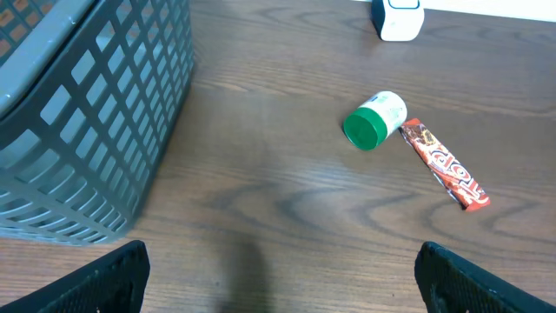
Query: How broad is the bottle? Use inches. Leave out the unit.
Result: 2.4
Query: How long is the bottle physically? Use inches. Leave out the unit.
Result: 3.9
